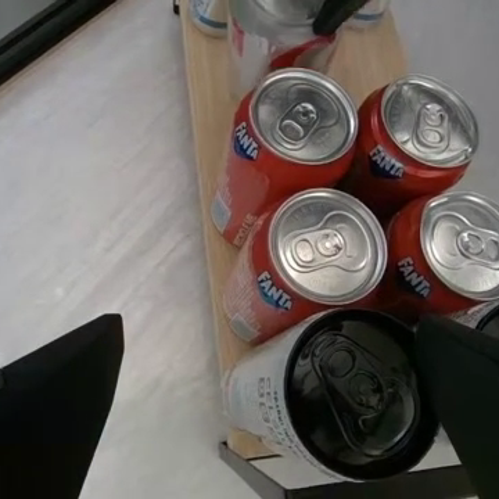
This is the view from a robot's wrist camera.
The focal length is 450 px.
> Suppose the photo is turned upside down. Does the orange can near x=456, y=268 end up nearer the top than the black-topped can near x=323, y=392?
No
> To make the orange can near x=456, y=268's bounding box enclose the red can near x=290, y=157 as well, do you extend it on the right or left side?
Left
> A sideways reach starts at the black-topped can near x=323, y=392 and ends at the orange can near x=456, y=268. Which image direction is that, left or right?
Right
